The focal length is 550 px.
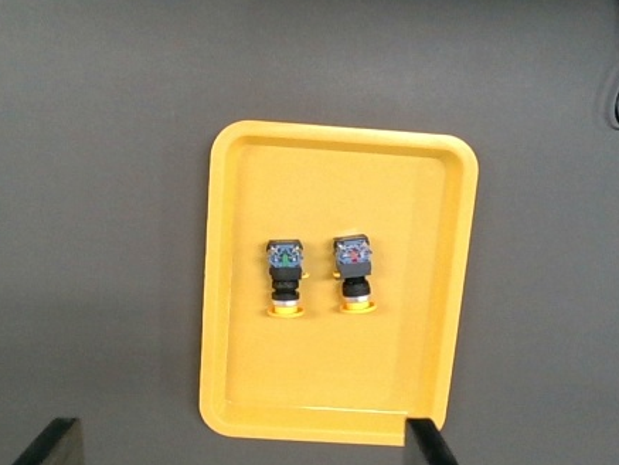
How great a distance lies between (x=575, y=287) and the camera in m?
0.61

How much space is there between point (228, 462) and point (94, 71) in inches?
17.79

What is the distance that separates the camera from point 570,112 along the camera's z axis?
584 mm

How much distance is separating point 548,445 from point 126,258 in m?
0.52

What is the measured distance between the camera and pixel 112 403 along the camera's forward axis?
0.60 m

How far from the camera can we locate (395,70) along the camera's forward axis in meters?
0.56

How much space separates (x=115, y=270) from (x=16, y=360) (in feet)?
0.51

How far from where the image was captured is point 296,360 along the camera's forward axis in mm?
603

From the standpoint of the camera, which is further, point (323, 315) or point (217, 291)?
point (323, 315)

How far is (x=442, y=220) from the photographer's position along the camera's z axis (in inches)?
23.14

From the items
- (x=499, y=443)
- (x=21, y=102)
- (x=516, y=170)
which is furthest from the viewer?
(x=499, y=443)

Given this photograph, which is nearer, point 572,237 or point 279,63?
point 279,63

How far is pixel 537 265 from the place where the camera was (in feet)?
1.99

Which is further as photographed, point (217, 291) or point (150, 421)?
point (150, 421)

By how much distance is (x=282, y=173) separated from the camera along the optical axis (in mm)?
569

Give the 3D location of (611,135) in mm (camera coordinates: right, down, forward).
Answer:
(311, -100, 591)

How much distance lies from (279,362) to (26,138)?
0.36 m

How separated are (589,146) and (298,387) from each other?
1.316ft

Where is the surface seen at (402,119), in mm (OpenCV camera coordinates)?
(95, -115, 572)

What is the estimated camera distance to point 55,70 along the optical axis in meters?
0.54

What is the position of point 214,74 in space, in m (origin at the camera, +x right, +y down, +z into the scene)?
(-0.096, -0.159, 0.551)

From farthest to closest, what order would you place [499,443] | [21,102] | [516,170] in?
[499,443] > [516,170] > [21,102]

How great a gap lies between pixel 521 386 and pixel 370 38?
41.3cm
